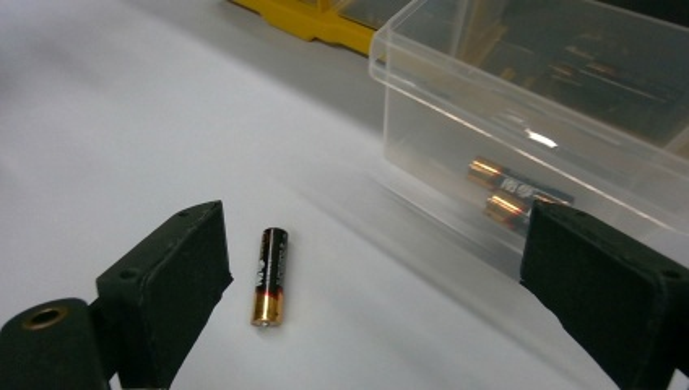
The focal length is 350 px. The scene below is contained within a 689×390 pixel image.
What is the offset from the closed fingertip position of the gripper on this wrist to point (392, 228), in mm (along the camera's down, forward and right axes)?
(10, 88, 19)

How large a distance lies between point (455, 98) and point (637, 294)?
80mm

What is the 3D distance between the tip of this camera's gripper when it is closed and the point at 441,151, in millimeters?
74

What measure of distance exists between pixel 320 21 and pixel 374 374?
0.807ft

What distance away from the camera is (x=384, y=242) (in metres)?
0.196

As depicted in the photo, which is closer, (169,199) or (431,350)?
(431,350)

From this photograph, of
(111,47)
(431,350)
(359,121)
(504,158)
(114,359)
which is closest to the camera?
(114,359)

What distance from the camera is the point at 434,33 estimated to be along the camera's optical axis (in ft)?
0.539

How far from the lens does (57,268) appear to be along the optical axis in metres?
0.195

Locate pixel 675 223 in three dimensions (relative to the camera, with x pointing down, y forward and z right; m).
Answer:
(0.008, 0.102, 0.097)

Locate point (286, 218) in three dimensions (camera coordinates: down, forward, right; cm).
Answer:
(1.3, 20.6, -3.3)

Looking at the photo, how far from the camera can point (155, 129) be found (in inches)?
9.90

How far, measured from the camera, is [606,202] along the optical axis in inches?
4.64

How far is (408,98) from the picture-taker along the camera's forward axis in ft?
0.506

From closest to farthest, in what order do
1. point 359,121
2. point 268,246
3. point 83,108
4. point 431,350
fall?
point 431,350 < point 268,246 < point 359,121 < point 83,108

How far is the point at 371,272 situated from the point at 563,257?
0.113 meters

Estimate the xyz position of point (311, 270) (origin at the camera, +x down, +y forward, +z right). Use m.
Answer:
(0.040, 0.188, -0.017)

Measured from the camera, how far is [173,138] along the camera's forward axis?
245 millimetres

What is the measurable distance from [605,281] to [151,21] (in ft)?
1.278

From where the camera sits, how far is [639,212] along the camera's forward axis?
108 mm

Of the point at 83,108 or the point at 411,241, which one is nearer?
the point at 411,241

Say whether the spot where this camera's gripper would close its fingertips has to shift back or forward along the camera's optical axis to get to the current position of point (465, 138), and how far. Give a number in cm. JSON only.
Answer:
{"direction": "forward", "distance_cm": 3.9}

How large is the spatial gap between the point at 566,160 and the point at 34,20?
456 millimetres

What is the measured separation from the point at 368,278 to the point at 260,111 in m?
0.146

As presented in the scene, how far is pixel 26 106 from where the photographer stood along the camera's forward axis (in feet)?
0.886

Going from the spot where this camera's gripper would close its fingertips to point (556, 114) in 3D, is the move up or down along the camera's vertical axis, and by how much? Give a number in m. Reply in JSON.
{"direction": "up", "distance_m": 0.033}

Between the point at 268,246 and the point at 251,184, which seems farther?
the point at 251,184
